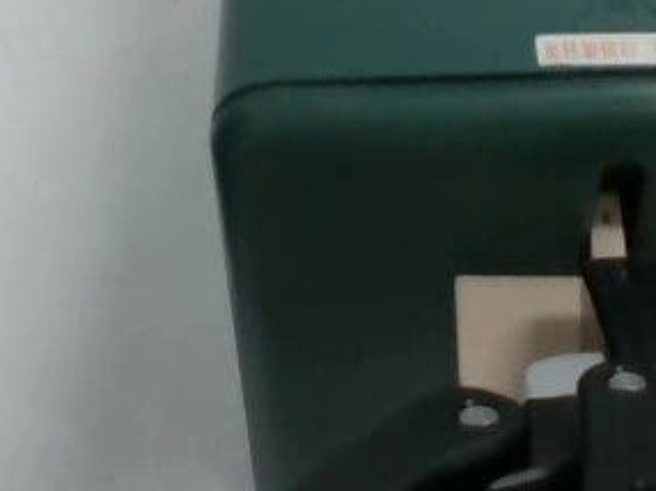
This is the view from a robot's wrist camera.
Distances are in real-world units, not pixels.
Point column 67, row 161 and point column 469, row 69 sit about 8.9 inches from each other.
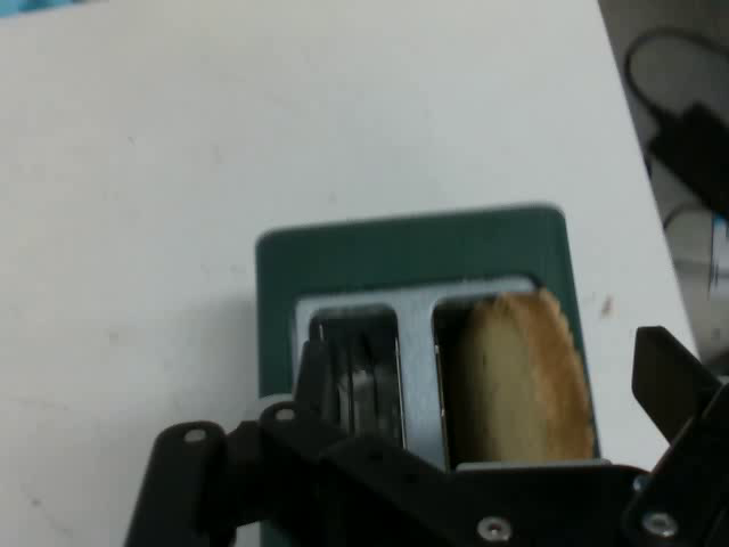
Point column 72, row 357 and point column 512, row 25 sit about 15.2 inches from each other.
